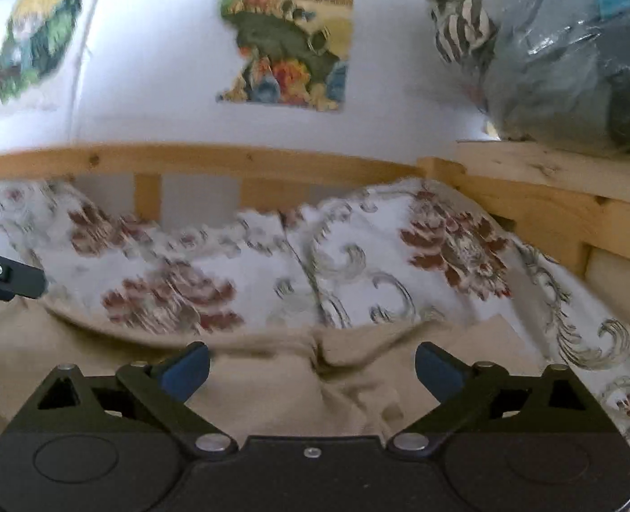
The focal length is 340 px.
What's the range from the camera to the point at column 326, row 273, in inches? It's 13.1 in away.
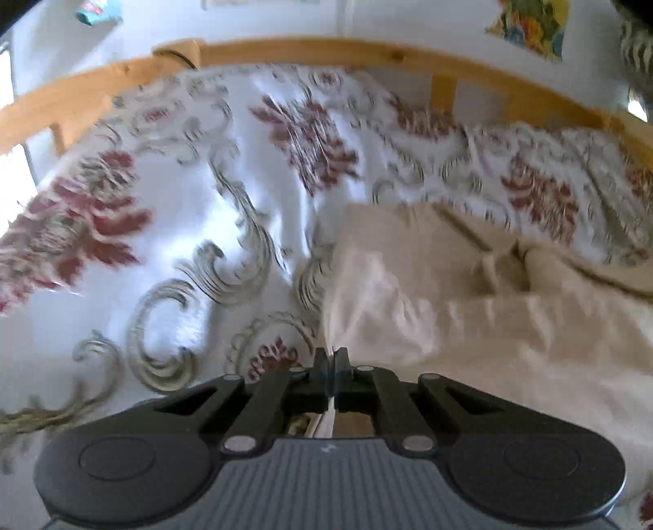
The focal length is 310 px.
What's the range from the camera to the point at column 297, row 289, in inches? It's 9.0 in away.
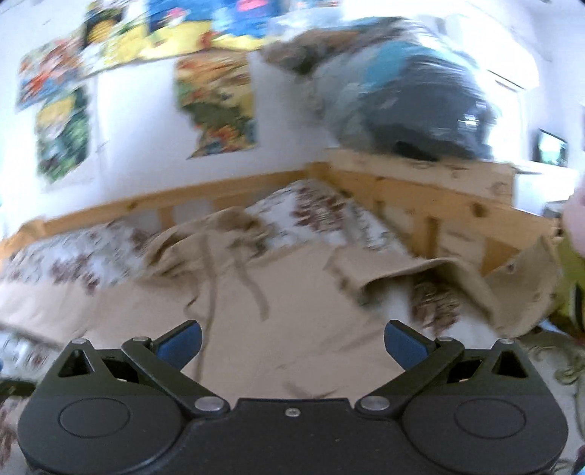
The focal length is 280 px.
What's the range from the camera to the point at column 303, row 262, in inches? It's 22.9 in away.
